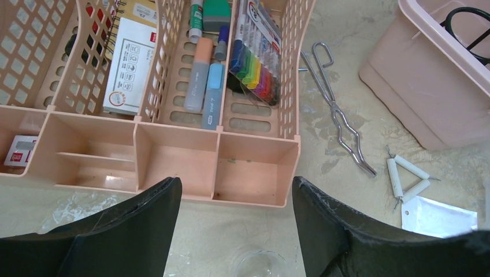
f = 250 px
Relative to the gripper, how far over to the left or right is the organizer at [55, 109]? -> 7 inches left.
How far away from the viewer does the organizer at [55, 109] sit? -> Approximately 9 inches.
